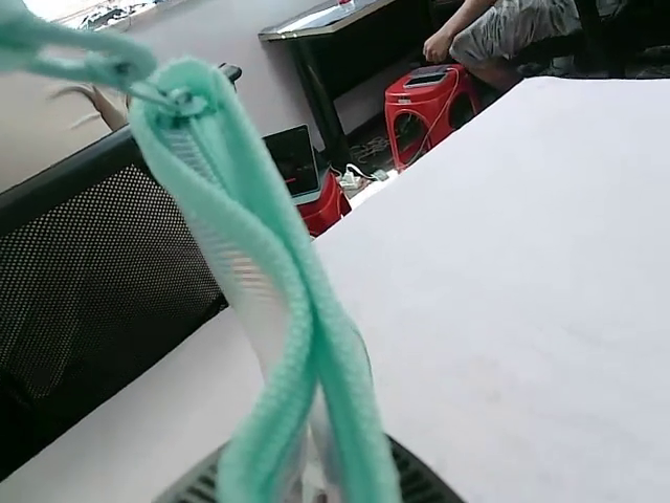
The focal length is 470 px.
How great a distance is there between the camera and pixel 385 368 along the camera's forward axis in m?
0.25

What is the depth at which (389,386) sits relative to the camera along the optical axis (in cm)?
24.4

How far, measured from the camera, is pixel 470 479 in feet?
0.69

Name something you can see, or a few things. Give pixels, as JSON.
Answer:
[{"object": "red stool", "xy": [429, 105]}, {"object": "pouch", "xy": [260, 315]}]

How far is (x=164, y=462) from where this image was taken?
259mm
